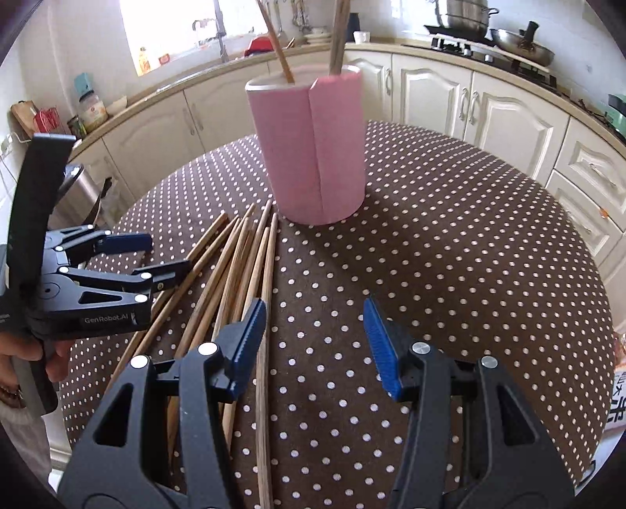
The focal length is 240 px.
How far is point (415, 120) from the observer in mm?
983

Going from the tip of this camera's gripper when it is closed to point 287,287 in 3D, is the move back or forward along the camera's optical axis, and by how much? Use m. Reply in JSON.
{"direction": "forward", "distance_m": 0.028}

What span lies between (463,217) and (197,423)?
217mm

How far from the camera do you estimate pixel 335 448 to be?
0.289 feet

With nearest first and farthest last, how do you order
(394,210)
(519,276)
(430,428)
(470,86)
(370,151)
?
(430,428)
(519,276)
(394,210)
(370,151)
(470,86)

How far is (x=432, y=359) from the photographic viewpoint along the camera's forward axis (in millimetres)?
66

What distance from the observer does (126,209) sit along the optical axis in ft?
3.088

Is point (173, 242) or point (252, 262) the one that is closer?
point (252, 262)

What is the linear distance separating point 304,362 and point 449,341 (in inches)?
3.34

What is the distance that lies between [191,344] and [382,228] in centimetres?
15.8

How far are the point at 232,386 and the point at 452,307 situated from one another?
132 millimetres

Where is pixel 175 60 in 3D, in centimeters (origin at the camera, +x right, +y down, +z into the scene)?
(-89.4, -116.6, 103.1)

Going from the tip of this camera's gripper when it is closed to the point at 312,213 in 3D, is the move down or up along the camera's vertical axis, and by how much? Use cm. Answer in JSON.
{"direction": "up", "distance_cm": 5.8}

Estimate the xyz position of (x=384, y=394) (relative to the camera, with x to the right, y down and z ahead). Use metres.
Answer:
(0.037, 0.080, 0.105)

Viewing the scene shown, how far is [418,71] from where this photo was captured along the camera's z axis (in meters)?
0.789

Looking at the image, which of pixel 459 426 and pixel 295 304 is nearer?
pixel 459 426

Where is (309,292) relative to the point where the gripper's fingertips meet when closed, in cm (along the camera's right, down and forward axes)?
(-0.4, -0.4, 2.4)

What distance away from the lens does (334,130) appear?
13.5 centimetres

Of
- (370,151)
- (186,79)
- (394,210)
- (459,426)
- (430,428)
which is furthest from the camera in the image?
(186,79)

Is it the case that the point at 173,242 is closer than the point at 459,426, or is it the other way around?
the point at 459,426

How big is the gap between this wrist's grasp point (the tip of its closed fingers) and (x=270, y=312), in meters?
0.033

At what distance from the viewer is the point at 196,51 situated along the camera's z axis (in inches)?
42.03

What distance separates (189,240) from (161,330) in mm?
87

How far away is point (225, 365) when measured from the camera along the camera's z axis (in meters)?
0.070

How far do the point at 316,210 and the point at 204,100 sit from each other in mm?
1068

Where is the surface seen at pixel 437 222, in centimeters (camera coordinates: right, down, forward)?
(10.0, -1.5, 17.8)

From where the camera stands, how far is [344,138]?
14.3 cm
